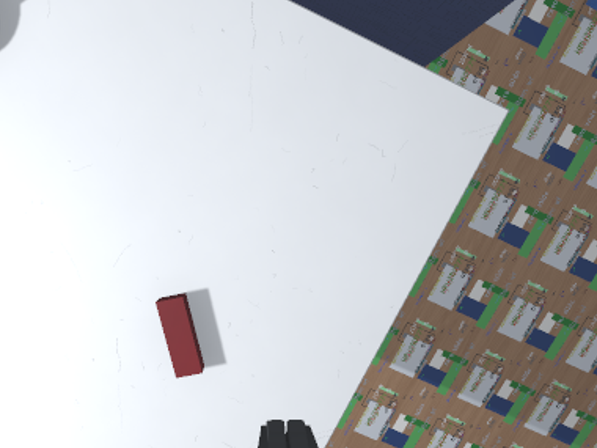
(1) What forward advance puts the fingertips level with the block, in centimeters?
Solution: For the fingertips to be even with the block, the arm must advance 25 cm.
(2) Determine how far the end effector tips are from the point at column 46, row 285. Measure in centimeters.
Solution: Measured at the fingertips, my distance to the point at column 46, row 285 is 35 cm.
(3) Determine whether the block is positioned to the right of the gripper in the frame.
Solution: nope
